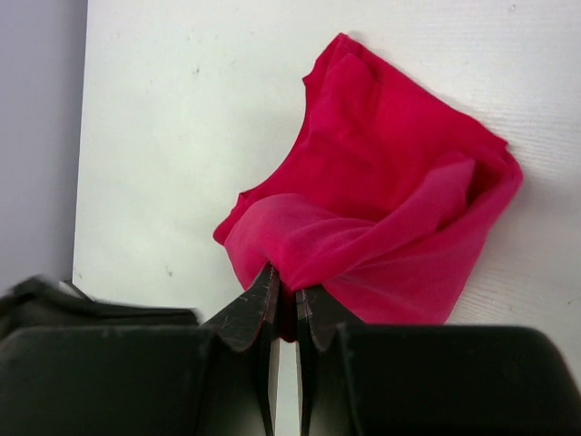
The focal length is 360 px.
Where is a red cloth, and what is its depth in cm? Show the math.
Pixel: (382, 203)
Endpoints: (287, 157), (473, 264)
Size in pixels = √((473 - 287)² + (264 - 157)²) = 215 px
Physical size ≈ 18.7 cm
Depth = focal length · physical size / size in pixels = 360 · 18.7 / 215 = 31.3 cm
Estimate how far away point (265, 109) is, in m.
0.386
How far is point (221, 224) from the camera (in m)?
0.429
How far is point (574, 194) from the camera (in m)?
0.241
